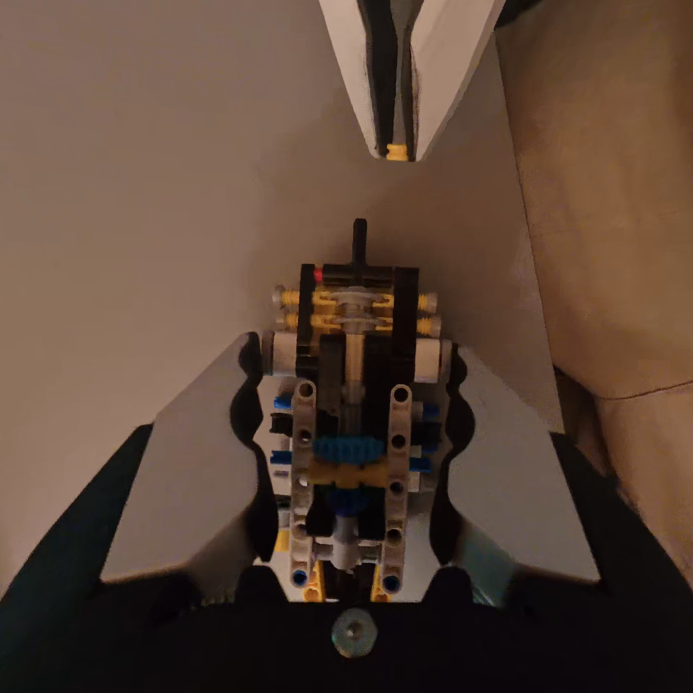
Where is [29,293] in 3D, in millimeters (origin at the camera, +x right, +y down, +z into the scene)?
(-137, -22, 171)

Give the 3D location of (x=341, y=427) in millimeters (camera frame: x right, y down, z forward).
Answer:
(-1, 28, 124)

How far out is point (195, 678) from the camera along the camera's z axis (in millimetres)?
43

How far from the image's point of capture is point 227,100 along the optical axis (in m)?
0.158

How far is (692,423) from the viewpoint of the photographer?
6.87 inches

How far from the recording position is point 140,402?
0.172 meters

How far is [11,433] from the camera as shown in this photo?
0.178m

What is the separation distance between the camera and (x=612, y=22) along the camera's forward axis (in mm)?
189

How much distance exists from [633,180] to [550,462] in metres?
0.172

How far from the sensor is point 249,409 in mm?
101

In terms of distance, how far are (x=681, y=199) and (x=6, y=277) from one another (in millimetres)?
303

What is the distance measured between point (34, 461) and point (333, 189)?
185mm

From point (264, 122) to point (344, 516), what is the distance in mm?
151

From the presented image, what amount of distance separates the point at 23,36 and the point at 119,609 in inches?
8.33

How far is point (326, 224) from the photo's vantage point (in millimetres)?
159

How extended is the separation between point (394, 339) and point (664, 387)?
152mm

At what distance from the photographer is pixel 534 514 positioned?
6.7 cm

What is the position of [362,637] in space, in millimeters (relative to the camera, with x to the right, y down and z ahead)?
(2, 41, 49)
